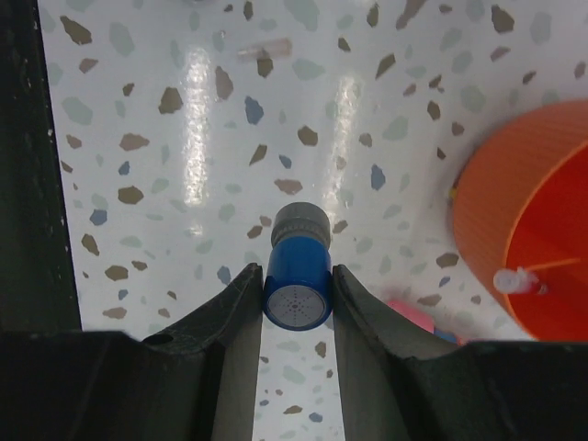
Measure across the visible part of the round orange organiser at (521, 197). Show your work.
Physical span ≈ 13.0 cm
Opposite edges: (520, 117), (520, 324)
Span in the image = 324 − 117 = 207 px
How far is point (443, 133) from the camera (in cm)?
26.1
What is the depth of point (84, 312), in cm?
31.1
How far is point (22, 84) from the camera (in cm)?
23.7
